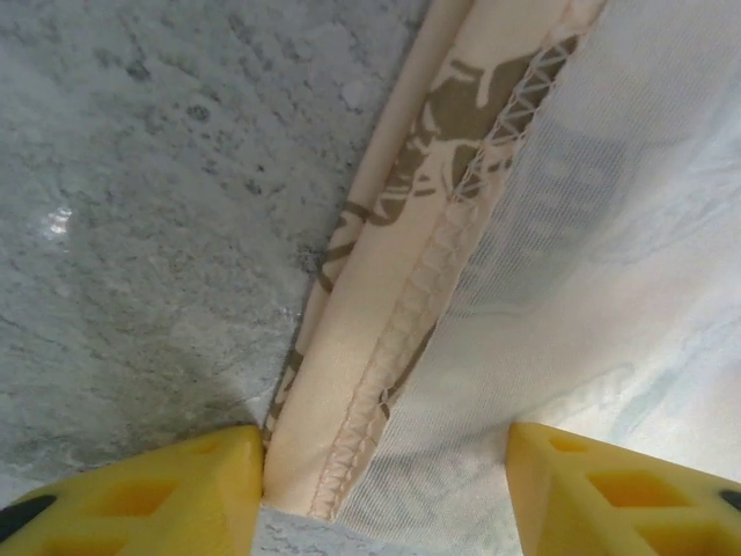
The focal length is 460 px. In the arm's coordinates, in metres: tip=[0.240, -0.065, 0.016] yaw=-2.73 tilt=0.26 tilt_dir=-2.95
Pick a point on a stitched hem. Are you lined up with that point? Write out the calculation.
Stitched hem: at (395, 348)
Going straight down, the gripper lands at: (382, 448)
Offset right in the image ≈ 0.003 m
Offset up in the image ≈ 0.025 m
Image right, in the arm's axes = (cos(yaw), sin(yaw)) = (cos(-2.73), sin(-2.73)) = (-0.916, -0.400)
Image up, in the arm's axes = (-sin(yaw), cos(yaw)) = (0.400, -0.916)
Move = offset right × image right + offset up × image up = 0.003 × (-0.916, -0.400) + 0.025 × (0.400, -0.916) = (0.007, -0.024) m
New position = tip + move = (0.240, -0.065) + (0.007, -0.024) = (0.247, -0.089) m
Distance to move = √(0.007² + (-0.024)²) = 0.025 m
Lined up (within 0.02 m)? 0.025 ≥ 0.02, so no
